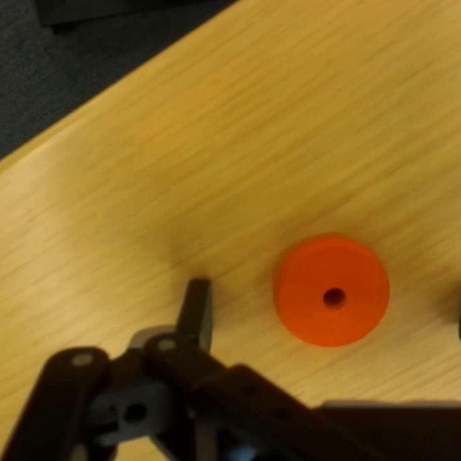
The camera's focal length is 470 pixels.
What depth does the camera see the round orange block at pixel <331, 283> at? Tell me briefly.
The round orange block at pixel <331, 283> appears at a camera distance of 14.9 cm.

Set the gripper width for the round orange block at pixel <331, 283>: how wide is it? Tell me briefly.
To grasp the round orange block at pixel <331, 283>, the gripper must open about 3.7 cm.

